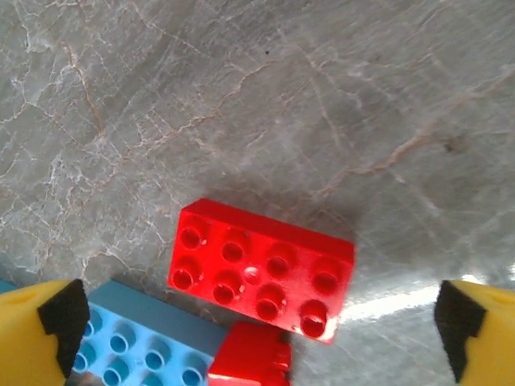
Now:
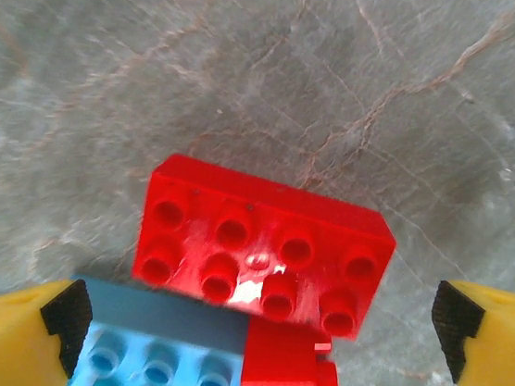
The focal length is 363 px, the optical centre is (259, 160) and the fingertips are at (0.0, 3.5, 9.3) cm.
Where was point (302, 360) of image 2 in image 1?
[260, 361]
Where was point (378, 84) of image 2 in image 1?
[335, 165]
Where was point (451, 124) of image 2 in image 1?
[389, 200]
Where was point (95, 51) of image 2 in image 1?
[148, 125]
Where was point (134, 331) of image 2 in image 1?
[143, 325]
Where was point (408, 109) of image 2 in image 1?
[357, 185]
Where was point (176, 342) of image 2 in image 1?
[171, 340]
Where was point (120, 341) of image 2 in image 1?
[133, 331]
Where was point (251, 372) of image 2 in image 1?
[217, 365]
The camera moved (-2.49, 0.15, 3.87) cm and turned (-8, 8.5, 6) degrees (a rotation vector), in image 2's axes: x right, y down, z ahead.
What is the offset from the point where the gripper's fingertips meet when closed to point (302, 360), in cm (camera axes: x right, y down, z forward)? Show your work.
In image 1: (260, 361)
Lens distortion: small
Corrected for the turn = (260, 361) rotated by (8, -8.5, -6) degrees = (225, 302)
Disparity in x = 225 - 302 = -77 px
Pixels from centre = 225 - 259 = -34 px
Depth = (focal length × move right - pixels from centre × move ahead) / disparity = (363 × (-2.49) - (-34) × 3.87) / (-77) = (-903.87 - (-131.58)) / (-77) = -772.29 / (-77) = 10.0 cm
Right of the camera = (x - centre x) × depth / focal length = (302 - 259) × 10.0 / 363 = 1.2 cm
Down from the camera = (y - centre y) × depth / focal length = (360 - 160) × 10.0 / 363 = 5.5 cm
Offset = (right, down, depth) - fingertips = (1.2, 5.5, 10.0) - (0.0, 3.5, 9.3) = (1.2, 2.0, 0.7) cm
Between the fingers? no
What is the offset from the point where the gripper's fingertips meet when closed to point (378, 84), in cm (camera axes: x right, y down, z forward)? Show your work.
In image 1: (335, 165)
Lens distortion: small
Corrected for the turn = (335, 165) rotated by (8, -8.5, -6) degrees = (278, 109)
Disparity in x = 278 - 378 = -100 px
Pixels from centre = 278 - 259 = 19 px
Depth = (focal length × move right - pixels from centre × move ahead) / disparity = (363 × (-2.49) - 19 × 3.87) / (-100) = (-903.87 - 73.53) / (-100) = -977.4 / (-100) = 9.8 cm
Right of the camera = (x - centre x) × depth / focal length = (378 - 259) × 9.8 / 363 = 3.2 cm
Down from the camera = (y - centre y) × depth / focal length = (84 - 160) × 9.8 / 363 = -2.1 cm
Offset = (right, down, depth) - fingertips = (3.2, -2.1, 9.8) - (0.0, 3.5, 9.3) = (3.2, -5.6, 0.5) cm
Between the fingers? no
